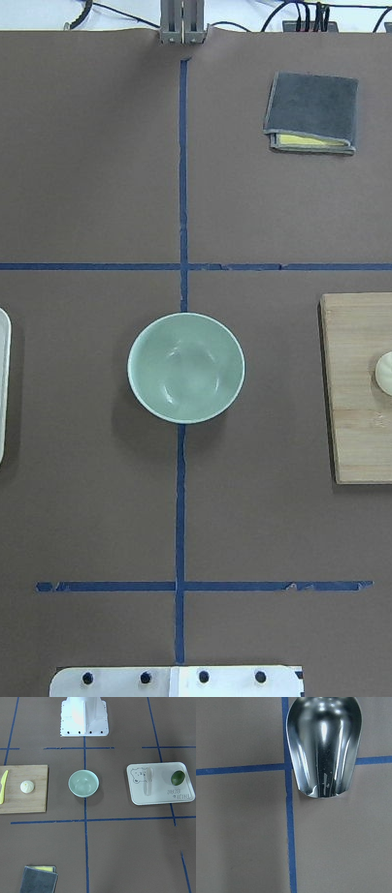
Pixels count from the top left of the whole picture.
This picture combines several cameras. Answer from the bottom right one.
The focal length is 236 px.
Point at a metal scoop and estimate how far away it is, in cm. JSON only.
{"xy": [324, 743], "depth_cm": 31.8}
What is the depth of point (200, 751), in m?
0.371
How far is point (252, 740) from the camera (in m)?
0.360
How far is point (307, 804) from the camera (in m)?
0.348
